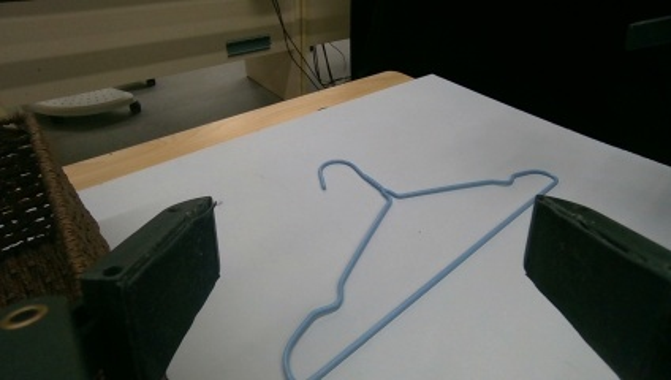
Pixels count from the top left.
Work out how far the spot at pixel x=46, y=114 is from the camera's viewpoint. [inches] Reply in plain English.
The estimated depth of the spot at pixel x=46, y=114 from the camera is 59.8in.
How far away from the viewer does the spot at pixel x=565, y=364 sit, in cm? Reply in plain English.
Along the camera's viewing axis, the spot at pixel x=565, y=364 is 25.0cm out.
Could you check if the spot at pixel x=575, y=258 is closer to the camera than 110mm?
yes
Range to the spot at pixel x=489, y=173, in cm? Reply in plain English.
In this image, the depth of the spot at pixel x=489, y=173 is roughly 43.3cm.
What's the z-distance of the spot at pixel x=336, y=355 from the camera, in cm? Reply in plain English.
The estimated depth of the spot at pixel x=336, y=355 from the camera is 25.0cm.
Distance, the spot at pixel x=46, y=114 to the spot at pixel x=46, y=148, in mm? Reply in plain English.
Measured in 3D, the distance from the spot at pixel x=46, y=114 to the spot at pixel x=46, y=148 is 1717mm.
